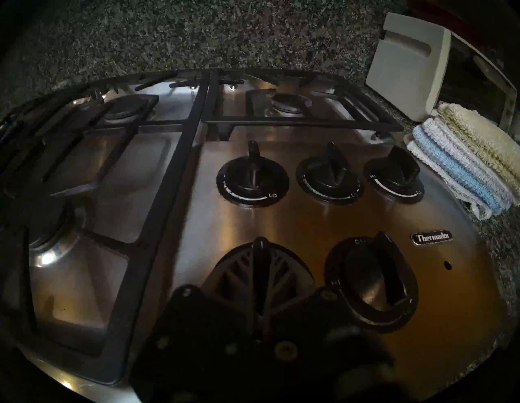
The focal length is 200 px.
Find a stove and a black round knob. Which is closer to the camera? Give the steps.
Stove: pixel (147, 185), depth ≈ 20.2 cm
Black round knob: pixel (325, 177), depth ≈ 18.0 cm
Depths: 18.0 < 20.2
Closer to the camera: black round knob
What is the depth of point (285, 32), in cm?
38.3
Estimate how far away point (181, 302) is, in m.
0.071
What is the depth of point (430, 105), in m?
0.286
